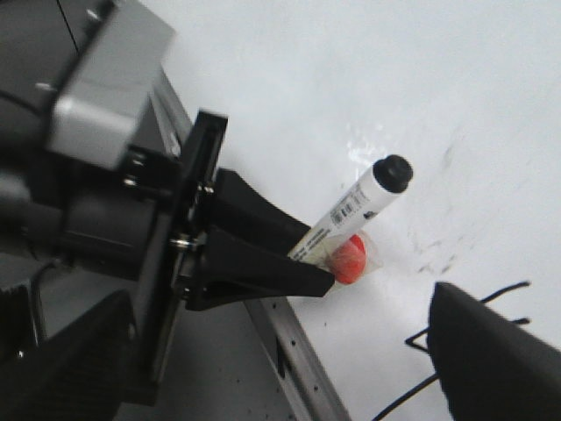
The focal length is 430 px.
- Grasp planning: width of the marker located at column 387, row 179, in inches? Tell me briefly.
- The width across the marker located at column 387, row 179 works out to 0.6 in.
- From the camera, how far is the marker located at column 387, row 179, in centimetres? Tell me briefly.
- In camera coordinates, the marker located at column 387, row 179 has a depth of 15.9 cm.
